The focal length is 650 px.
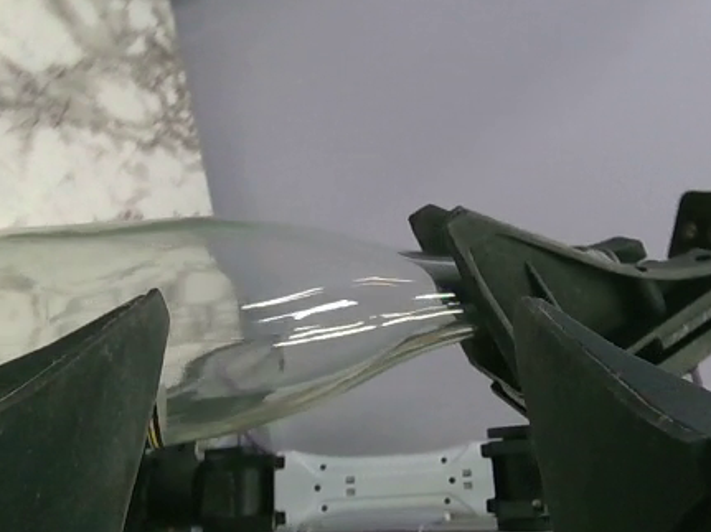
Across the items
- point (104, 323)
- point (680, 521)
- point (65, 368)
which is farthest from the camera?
point (104, 323)

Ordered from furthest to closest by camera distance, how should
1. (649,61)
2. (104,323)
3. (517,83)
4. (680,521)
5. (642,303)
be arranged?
1. (517,83)
2. (649,61)
3. (642,303)
4. (104,323)
5. (680,521)

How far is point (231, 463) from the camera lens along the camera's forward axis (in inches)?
23.40

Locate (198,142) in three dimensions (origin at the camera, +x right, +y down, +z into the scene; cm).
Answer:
(-20.2, -16.0, 83.2)

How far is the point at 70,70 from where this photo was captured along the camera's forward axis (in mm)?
616

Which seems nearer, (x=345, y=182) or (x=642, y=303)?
(x=642, y=303)

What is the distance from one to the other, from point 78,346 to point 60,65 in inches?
22.82

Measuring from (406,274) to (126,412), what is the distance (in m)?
0.14

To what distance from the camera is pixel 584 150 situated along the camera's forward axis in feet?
2.39

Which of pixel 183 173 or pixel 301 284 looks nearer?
pixel 301 284

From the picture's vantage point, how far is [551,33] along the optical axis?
0.71 metres

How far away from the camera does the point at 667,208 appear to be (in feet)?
2.33

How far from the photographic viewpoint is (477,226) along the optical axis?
0.796 ft

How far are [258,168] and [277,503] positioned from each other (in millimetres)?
440

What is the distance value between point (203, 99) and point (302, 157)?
15.8 centimetres

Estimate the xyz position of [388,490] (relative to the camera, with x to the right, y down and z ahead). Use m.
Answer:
(0.029, 0.197, 0.579)

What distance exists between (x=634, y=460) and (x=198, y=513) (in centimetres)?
56.7

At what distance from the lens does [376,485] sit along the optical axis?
581 mm

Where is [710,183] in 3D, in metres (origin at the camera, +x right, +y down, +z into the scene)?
(0.388, -0.090, 0.691)

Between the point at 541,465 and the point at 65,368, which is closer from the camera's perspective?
the point at 65,368

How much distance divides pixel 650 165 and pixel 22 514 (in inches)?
29.03

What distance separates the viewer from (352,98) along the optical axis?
31.73 inches

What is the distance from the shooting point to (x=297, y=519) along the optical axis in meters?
0.59
